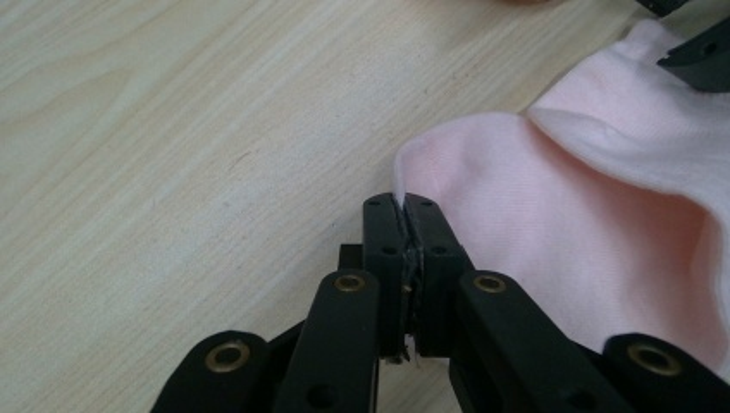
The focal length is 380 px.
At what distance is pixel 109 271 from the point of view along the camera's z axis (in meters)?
0.12

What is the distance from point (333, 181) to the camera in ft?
0.40

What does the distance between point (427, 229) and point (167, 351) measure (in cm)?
9.0

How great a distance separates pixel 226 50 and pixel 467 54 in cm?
8.8

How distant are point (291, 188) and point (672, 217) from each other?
106 millimetres

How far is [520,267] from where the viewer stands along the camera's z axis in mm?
95

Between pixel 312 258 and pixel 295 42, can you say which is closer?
pixel 312 258

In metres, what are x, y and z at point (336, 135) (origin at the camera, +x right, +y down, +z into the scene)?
(-0.010, -0.024, 0.127)

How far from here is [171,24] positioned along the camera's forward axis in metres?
0.14

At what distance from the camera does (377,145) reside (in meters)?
0.12

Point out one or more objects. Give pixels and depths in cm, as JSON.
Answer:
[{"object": "flat sock", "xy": [560, 233], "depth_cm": 9.7}]

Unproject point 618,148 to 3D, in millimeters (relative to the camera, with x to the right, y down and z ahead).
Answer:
(68, -15, 99)

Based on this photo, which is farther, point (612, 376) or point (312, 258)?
point (312, 258)

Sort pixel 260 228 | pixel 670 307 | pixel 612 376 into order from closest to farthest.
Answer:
pixel 612 376 < pixel 670 307 < pixel 260 228

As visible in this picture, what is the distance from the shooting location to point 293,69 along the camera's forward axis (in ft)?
0.44

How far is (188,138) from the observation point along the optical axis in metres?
0.13

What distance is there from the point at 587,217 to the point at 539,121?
0.095ft

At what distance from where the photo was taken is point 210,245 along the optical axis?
0.12 m
